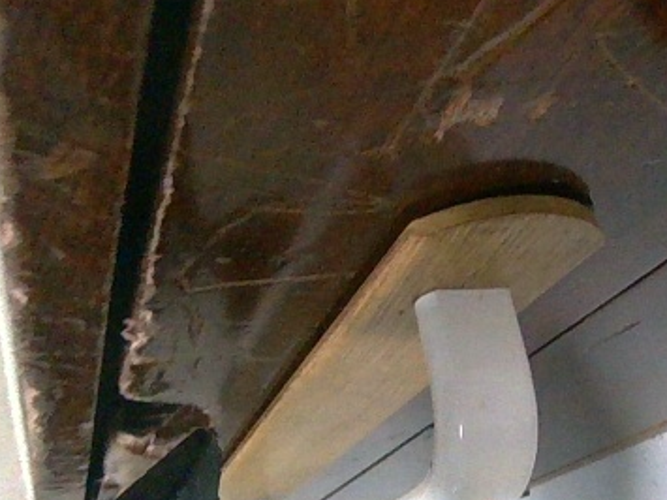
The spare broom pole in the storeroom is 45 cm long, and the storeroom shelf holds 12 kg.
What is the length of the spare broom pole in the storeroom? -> The spare broom pole is 45 cm long.
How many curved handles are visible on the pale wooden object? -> One handle
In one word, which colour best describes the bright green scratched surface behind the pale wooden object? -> Brown
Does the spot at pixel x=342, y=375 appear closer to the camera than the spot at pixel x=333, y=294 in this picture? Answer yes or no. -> no
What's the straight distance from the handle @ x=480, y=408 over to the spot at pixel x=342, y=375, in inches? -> roughly 1.6 inches
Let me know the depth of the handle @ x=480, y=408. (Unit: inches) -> roughly 3.6 inches
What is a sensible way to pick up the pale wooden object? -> It should be gripped firmly by its curved part and lifted steadily.
